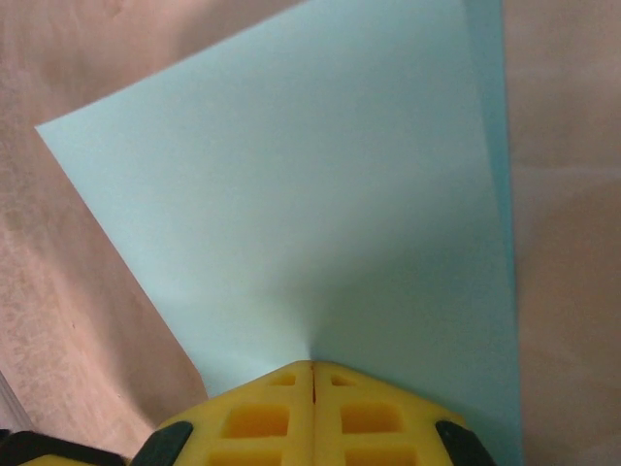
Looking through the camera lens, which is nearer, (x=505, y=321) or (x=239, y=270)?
(x=505, y=321)

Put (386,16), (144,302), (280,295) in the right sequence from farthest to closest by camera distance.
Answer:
(144,302)
(280,295)
(386,16)

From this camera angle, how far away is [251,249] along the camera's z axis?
92mm

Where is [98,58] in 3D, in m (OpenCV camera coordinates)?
(-0.076, -0.064, 0.136)

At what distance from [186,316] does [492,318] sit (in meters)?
0.10

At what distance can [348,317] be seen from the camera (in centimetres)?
8.0

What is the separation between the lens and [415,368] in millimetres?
74

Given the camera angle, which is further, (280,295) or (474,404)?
(280,295)

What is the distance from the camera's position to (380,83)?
62 millimetres

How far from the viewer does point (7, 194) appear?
272 millimetres

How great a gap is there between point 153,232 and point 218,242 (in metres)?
0.04

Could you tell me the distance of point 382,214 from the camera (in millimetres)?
68

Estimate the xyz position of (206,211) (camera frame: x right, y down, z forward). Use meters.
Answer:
(-0.027, -0.007, 0.099)

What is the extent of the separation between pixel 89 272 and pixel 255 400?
15.5cm

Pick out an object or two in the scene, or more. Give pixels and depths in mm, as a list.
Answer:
- sheet [320,193]: 75 mm

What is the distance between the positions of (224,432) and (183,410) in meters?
0.10

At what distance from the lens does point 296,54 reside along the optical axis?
69 millimetres

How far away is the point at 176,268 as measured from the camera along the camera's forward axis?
0.12 meters
